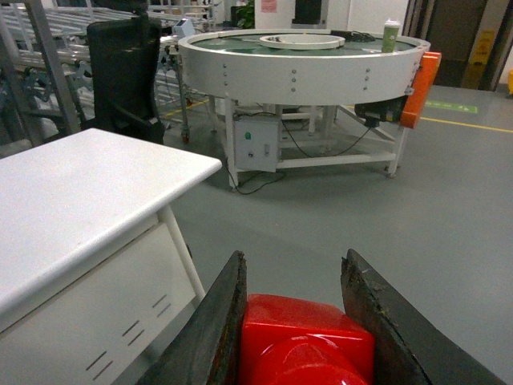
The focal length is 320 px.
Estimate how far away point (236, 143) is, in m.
1.935
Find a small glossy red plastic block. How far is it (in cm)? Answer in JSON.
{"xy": [275, 320], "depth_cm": 7.6}
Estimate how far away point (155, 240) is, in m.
0.807
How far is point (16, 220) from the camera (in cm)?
57.5
